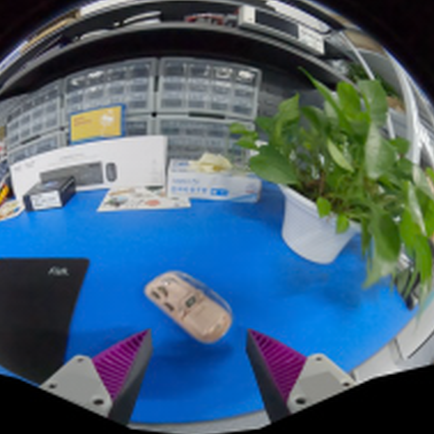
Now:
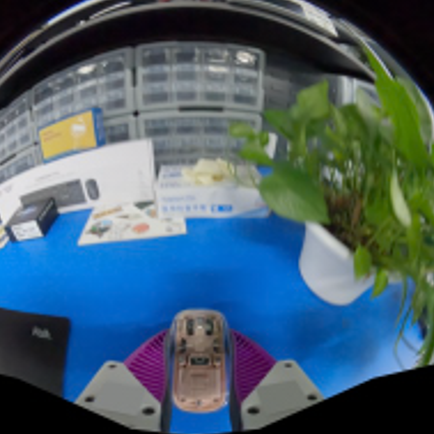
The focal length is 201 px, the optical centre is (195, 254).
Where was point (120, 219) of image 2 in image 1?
[134, 196]
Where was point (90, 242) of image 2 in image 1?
[108, 210]
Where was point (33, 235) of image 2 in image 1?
[51, 205]
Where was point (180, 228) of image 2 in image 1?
[185, 204]
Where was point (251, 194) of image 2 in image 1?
[243, 181]
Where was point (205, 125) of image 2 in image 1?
[209, 129]
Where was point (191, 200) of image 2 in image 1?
[195, 183]
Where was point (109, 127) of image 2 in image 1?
[130, 122]
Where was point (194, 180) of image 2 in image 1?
[198, 168]
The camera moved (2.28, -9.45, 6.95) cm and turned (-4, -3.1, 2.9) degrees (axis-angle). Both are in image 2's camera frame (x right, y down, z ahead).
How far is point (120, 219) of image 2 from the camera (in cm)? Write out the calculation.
Match in image 1: (134, 196)
Lens distortion: too large to triangulate
Estimated depth ≈ 39.2 cm
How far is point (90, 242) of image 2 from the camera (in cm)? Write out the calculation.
Match in image 1: (108, 210)
Lens distortion: too large to triangulate
Estimated depth ≈ 34.2 cm
